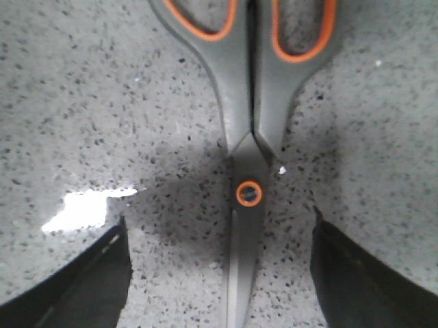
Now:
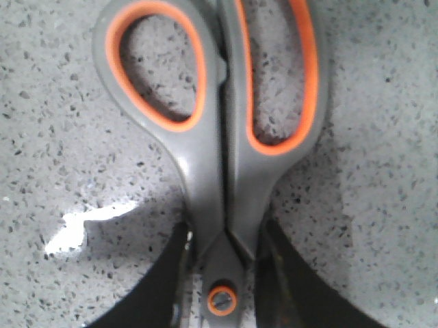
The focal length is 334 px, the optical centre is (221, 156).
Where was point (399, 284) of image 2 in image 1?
[409, 176]
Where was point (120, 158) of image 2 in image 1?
[164, 55]
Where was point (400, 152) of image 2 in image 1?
[412, 56]
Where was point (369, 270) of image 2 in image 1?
[382, 162]
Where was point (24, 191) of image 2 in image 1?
[78, 82]
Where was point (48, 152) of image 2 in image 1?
[101, 46]
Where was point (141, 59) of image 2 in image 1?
out of view
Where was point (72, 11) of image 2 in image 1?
out of view
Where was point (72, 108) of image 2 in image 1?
[123, 8]
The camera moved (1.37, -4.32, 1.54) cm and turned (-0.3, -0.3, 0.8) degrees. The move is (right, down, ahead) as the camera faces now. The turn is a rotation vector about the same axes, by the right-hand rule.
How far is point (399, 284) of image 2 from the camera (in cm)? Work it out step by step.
Match in image 1: (409, 176)
Lens distortion: small
Corrected for the turn = (409, 176) rotated by (0.3, 0.3, -0.8) degrees = (412, 172)
Disparity in y = 172 − 284 = -112 px
Pixels from centre = 172 − 156 = 16 px
Depth = (focal length × move down − pixels from centre × move ahead) ÷ disparity = (334 × (-4.32) − 16 × 1.54) ÷ (-112) = (-1442.88 − 24.64) ÷ (-112) = -1467.52 ÷ (-112) = 13.1 cm
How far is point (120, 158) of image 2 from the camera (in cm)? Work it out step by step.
Match in image 1: (164, 55)
Lens distortion: small
Corrected for the turn = (164, 55) rotated by (0.3, 0.3, -0.8) degrees = (164, 54)
Disparity in y = 54 − 158 = -104 px
Pixels from centre = 54 − 156 = -102 px
Depth = (focal length × move down − pixels from centre × move ahead) ÷ disparity = (334 × (-4.32) − (-102) × 1.54) ÷ (-104) = (-1442.88 − (-157.08)) ÷ (-104) = -1285.8 ÷ (-104) = 12.4 cm
